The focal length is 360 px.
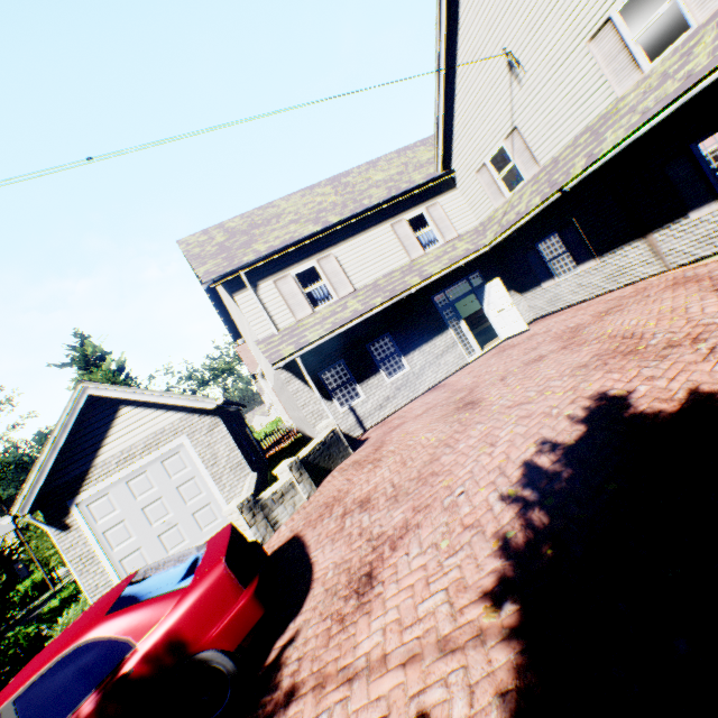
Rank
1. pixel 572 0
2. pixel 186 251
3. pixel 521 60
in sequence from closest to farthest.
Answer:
pixel 572 0, pixel 521 60, pixel 186 251

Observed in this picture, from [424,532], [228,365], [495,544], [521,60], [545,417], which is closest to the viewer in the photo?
[495,544]

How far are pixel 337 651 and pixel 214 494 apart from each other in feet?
29.5

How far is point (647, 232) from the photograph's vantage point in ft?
32.2

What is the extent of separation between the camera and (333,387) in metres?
12.8

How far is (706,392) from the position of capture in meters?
3.52

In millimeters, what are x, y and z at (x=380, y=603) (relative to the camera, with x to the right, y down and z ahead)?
(210, 2343, 3447)

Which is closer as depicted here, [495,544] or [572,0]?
[495,544]

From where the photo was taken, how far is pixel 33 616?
25.3 metres

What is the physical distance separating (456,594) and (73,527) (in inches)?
459

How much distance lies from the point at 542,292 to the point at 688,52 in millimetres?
7534

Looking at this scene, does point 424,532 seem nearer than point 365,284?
Yes

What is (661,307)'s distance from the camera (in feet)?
22.1

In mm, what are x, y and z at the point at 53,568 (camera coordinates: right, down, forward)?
(-28208, 19306, 33125)

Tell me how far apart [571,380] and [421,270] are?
8197mm

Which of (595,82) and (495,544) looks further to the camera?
(595,82)

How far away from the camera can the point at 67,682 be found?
335 centimetres

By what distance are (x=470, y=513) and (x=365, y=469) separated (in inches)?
147

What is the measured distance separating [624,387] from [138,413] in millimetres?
11942

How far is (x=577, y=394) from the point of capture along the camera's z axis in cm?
510

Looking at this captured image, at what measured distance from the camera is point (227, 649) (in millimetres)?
3605

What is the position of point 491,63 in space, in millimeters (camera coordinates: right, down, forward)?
(4097, -9109, 11062)

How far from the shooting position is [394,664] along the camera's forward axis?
2.80 m
